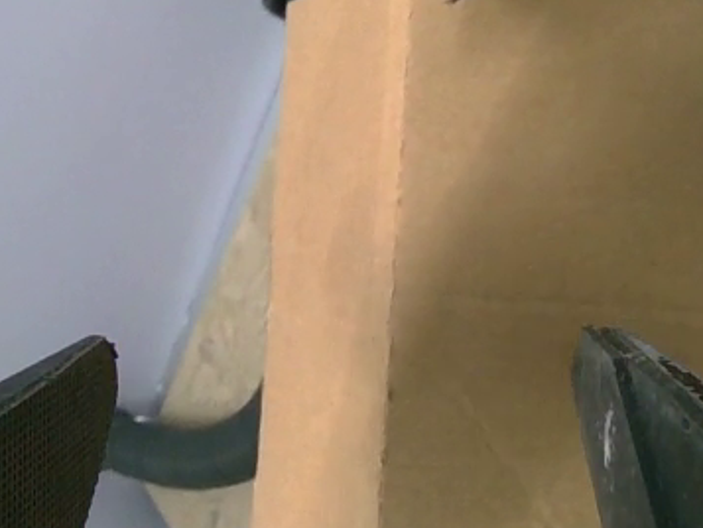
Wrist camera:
Prompt: camera to pixel [245, 523] distance pls
Answer in inches. No need to be exact. Format: JSON
Response: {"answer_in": 25}

Prompt: In terms of distance to the camera, which is greater: pixel [650, 26] or pixel [227, 280]? Format: JSON
Response: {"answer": "pixel [227, 280]"}

Prompt: When you look at this picture and think about how far things are from the camera, which would you say is nearer, pixel [583, 462] or pixel [107, 503]? Format: JSON
Response: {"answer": "pixel [583, 462]"}

Prompt: Is pixel [63, 221] further back in the scene than pixel [546, 209]? Format: JSON
Response: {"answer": true}

